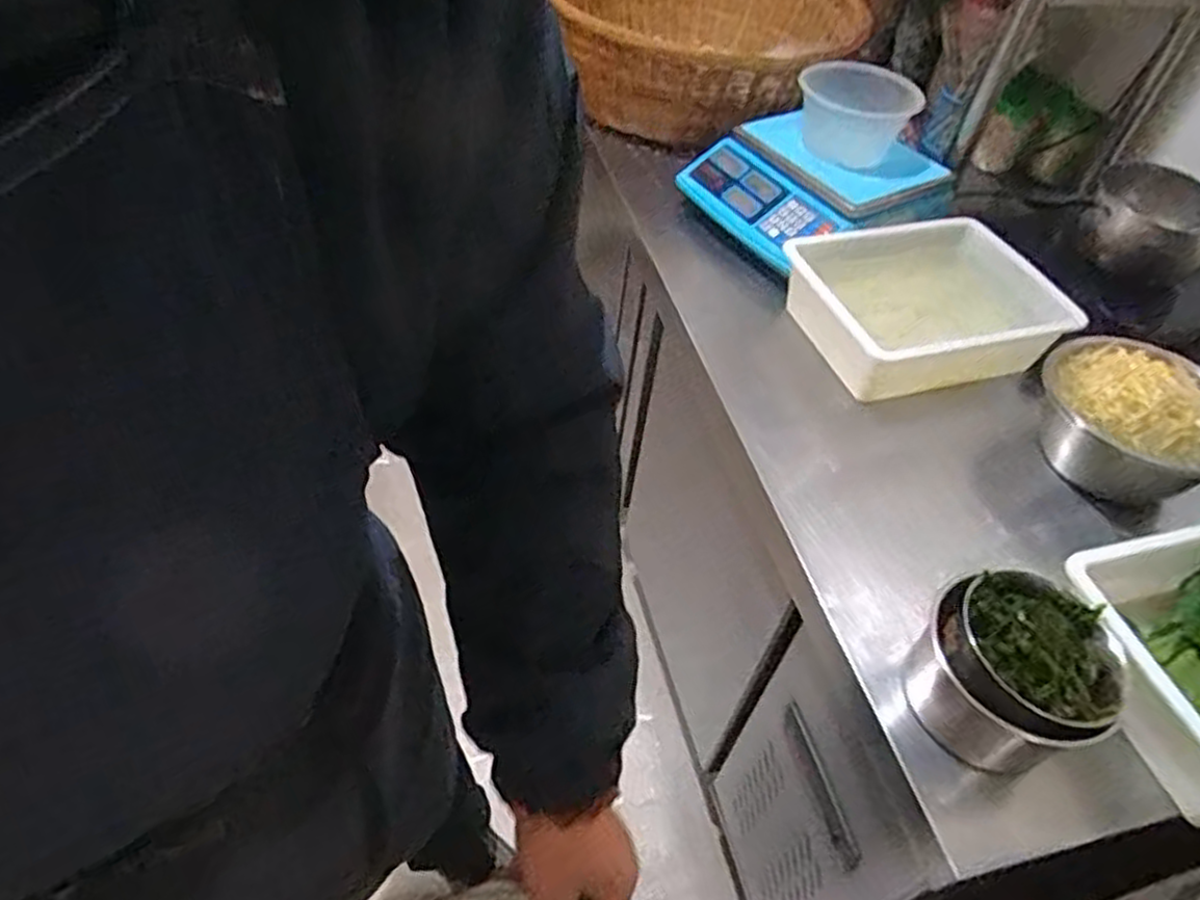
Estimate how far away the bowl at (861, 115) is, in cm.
107.7
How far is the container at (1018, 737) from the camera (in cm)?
66.4
